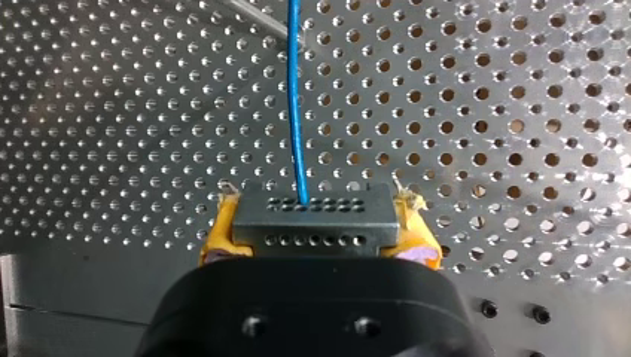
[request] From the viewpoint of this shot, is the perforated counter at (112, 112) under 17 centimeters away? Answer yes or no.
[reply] No
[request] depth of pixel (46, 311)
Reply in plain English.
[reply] Roughly 43.1 centimeters.
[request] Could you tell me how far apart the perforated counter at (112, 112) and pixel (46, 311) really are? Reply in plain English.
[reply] Just about 20.6 centimeters.
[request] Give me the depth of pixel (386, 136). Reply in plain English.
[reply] Around 31.4 centimeters.
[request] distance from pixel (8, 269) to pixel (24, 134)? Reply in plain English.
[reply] Around 13.4 centimeters, point to point.
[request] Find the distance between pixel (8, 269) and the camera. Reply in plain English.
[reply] The depth is 43.7 centimeters.
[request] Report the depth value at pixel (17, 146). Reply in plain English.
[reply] I'd say 42.3 centimeters.
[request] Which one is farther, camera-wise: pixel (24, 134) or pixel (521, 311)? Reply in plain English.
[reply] That would be pixel (24, 134).
